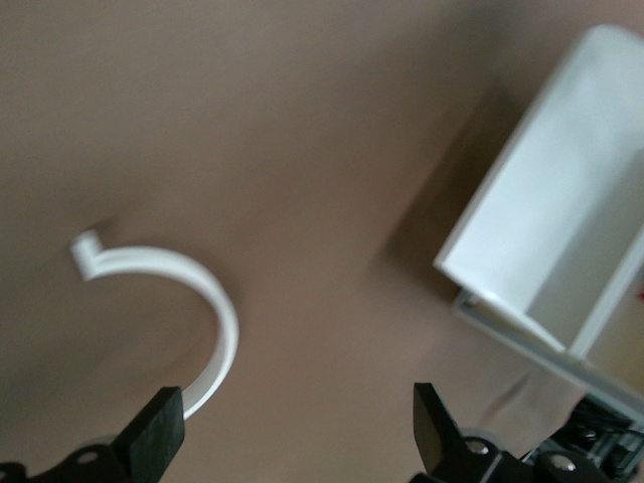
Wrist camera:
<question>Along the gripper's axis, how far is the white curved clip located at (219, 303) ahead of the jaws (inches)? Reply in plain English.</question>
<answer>Around 6.7 inches to go.</answer>
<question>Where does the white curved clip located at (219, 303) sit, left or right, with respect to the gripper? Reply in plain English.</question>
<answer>It's left for the white curved clip located at (219, 303).</answer>
